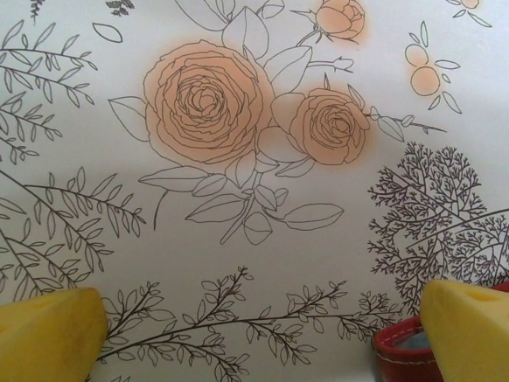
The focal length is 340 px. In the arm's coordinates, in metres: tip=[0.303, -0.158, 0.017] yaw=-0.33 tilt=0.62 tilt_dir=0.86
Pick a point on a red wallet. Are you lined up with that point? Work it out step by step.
Red wallet: pixel (400, 364)
Where the gripper would land if lowered vertically: (253, 290)
Offset right in the picture ≈ 0.043 m
Offset up in the picture ≈ -0.022 m
Picture right, in the arm's axes = (cos(yaw), sin(yaw)) = (cos(-0.33), sin(-0.33)) = (0.946, -0.324)
Picture up, in the arm's axes = (-sin(yaw), cos(yaw)) = (0.324, 0.946)
Move = offset right × picture right + offset up × picture up = 0.043 × (0.946, -0.324) + (-0.022) × (0.324, 0.946) = (0.034, -0.035) m
Target = tip + move = (0.303, -0.158) + (0.034, -0.035) = (0.337, -0.193) m
Distance to move = √(0.034² + (-0.035)²) = 0.049 m
Lined up (within 0.02 m)? 0.049 ≥ 0.02, so no
